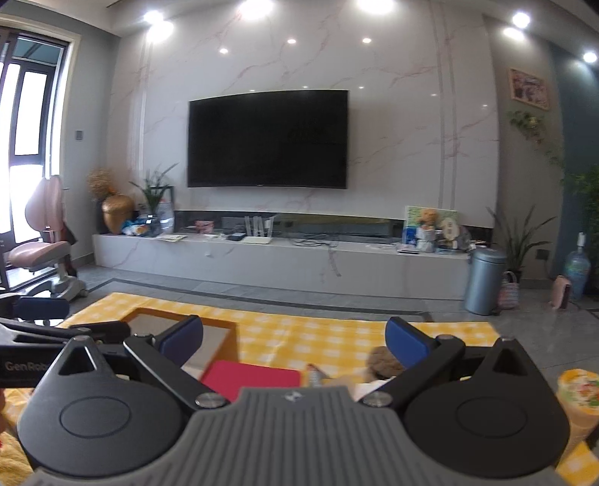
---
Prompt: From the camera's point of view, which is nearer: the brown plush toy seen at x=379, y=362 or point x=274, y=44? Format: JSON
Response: {"result": "brown plush toy seen at x=379, y=362"}

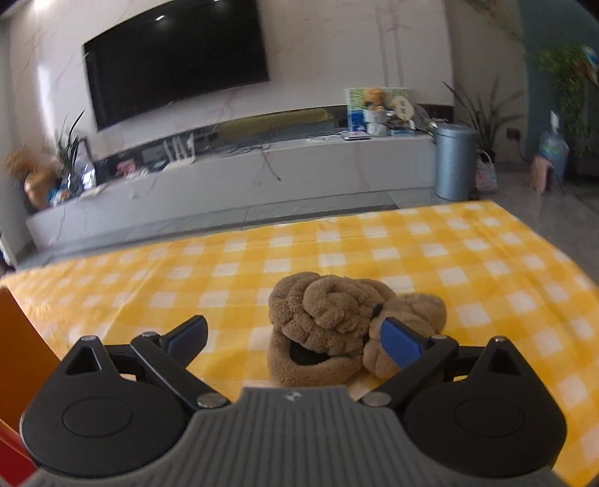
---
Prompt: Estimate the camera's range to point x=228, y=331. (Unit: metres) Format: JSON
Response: {"result_m": 0.24}

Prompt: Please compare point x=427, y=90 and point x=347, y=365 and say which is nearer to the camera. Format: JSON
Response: {"result": "point x=347, y=365"}

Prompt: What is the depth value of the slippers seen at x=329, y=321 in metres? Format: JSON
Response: {"result_m": 0.16}

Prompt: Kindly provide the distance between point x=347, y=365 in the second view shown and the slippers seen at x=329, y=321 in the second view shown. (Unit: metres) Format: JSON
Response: {"result_m": 0.03}

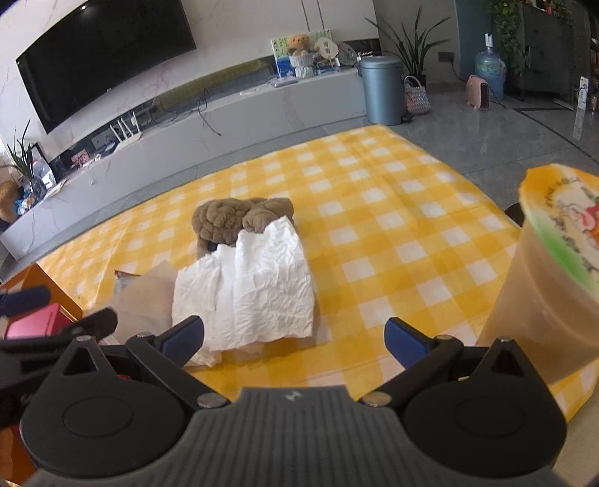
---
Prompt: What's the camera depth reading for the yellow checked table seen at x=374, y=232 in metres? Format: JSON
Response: {"result_m": 0.31}

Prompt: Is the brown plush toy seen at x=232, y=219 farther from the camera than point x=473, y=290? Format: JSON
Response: {"result": true}

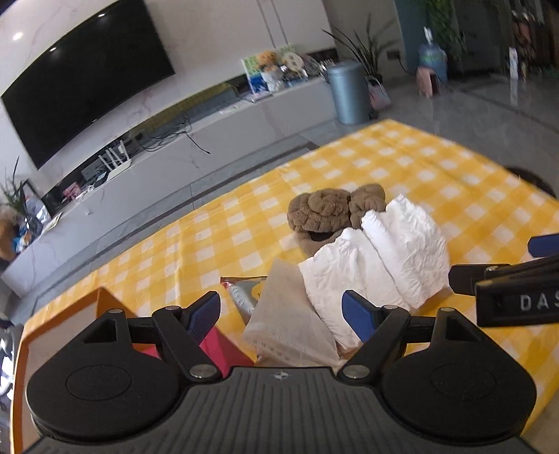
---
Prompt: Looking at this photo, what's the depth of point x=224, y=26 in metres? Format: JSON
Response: {"result_m": 1.25}

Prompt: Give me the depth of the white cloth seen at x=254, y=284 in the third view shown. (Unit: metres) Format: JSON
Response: {"result_m": 0.23}

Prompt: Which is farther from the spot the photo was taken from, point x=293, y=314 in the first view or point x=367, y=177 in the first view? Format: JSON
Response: {"result": "point x=367, y=177 in the first view"}

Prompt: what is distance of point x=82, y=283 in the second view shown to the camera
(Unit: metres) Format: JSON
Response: {"result_m": 0.33}

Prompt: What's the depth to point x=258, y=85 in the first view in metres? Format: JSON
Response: {"result_m": 1.82}

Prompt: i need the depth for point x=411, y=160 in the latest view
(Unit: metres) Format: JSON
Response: {"result_m": 0.40}

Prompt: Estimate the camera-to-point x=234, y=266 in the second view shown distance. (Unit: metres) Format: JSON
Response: {"result_m": 0.32}

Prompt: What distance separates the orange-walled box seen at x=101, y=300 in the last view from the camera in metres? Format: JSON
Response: {"result_m": 0.22}

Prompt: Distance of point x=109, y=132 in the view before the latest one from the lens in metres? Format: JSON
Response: {"result_m": 1.43}

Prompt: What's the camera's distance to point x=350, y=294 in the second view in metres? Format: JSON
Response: {"result_m": 0.17}

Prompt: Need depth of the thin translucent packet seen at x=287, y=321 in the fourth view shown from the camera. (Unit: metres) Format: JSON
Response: {"result_m": 0.20}

